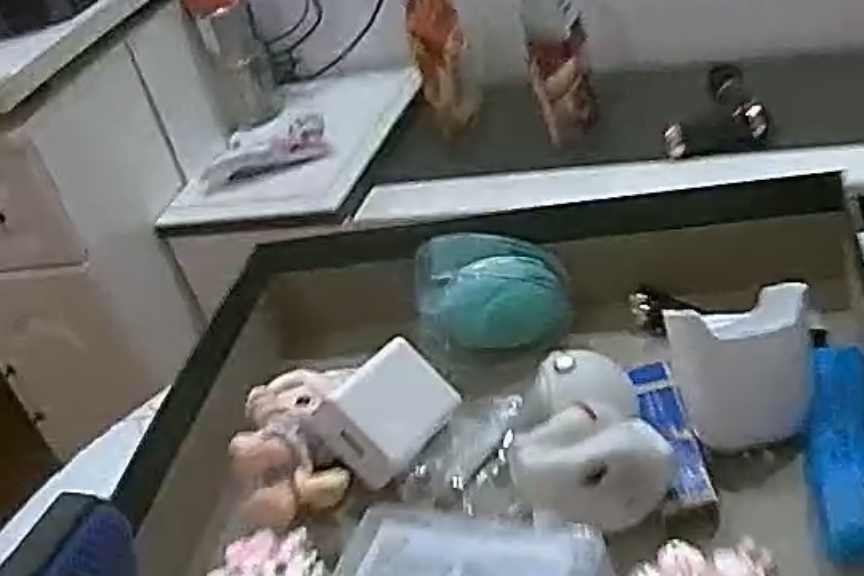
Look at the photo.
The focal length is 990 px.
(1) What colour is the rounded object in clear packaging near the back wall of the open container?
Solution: The rounded object is teal.
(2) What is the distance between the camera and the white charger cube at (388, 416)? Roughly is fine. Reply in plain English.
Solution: 38 centimetres.
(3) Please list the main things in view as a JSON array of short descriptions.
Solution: ["open container with a dark rim", "teal rounded object in clear packaging", "white box-shaped object", "white cup-shaped holder", "rounded white objects", "bright blue object", "blue flat box", "pink ruffled items", "clear plastic packaging", "pale cabinetry", "dark cable"]
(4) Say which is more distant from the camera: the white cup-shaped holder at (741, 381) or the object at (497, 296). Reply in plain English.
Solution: That would be the object at (497, 296).
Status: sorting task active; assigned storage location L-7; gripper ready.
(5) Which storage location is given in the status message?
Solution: Location L-7.
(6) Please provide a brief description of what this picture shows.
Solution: The picture shows a dark-rimmed, open container holding assorted white, teal, blue and pink items, with a counter and pale cabinetry behind it.
